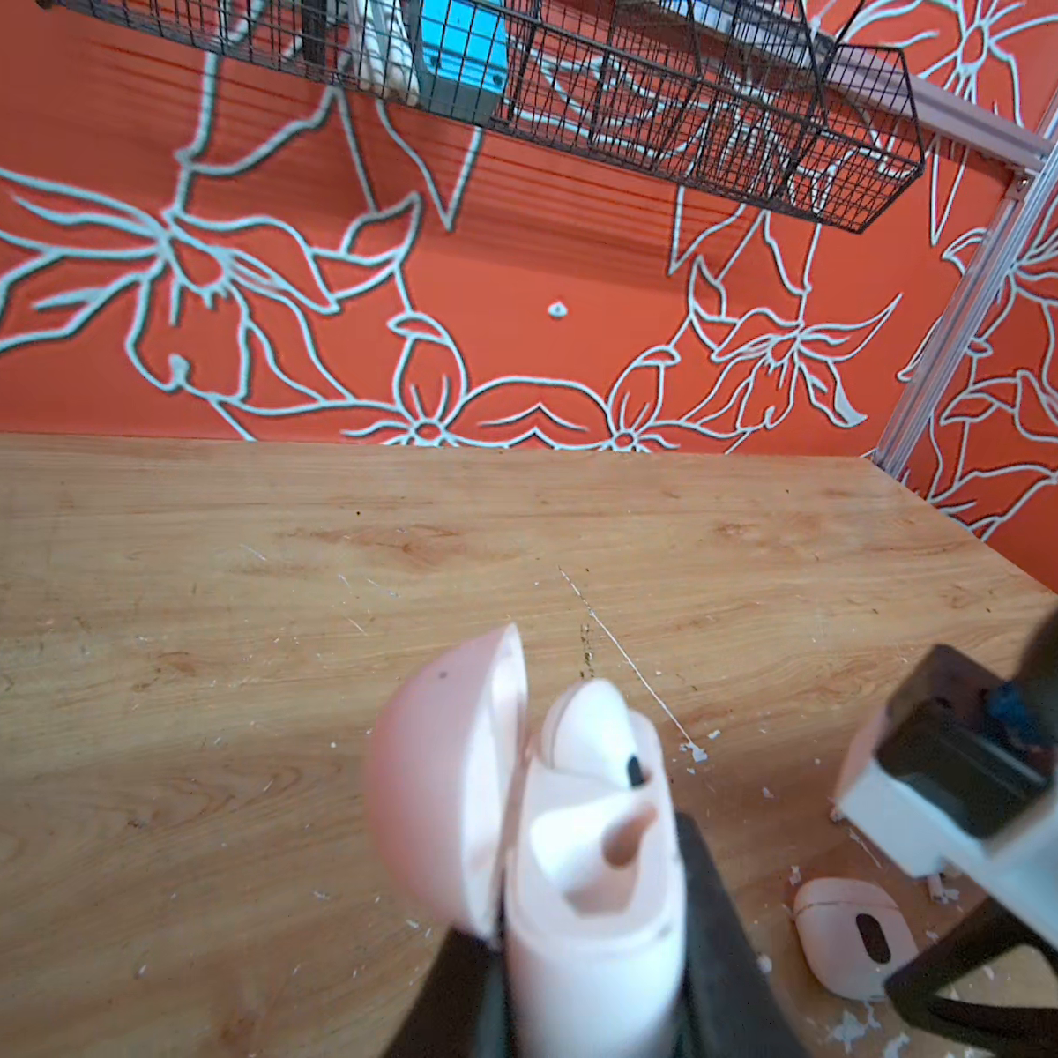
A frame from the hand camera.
how far and which way, in camera directions (left/right, up/down, forward/back), is the earbud at pixel <588, 743> from the charging case at pixel <535, 853>? Use m. Count right and up and forward as positive.
[0.006, 0.008, 0.011]

Is the earbud at pixel <588, 743> narrow enough to fit in the gripper, which opens to 0.03 m? (yes/no)
Yes.

